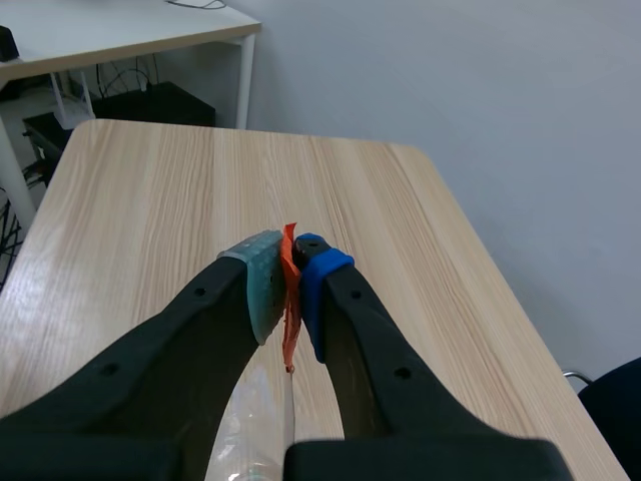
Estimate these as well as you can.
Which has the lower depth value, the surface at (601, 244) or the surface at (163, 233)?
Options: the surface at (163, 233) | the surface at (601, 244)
the surface at (163, 233)
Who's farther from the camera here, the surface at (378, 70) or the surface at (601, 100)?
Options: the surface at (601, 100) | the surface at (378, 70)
the surface at (378, 70)
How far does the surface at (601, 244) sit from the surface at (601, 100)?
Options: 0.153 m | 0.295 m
0.295 m
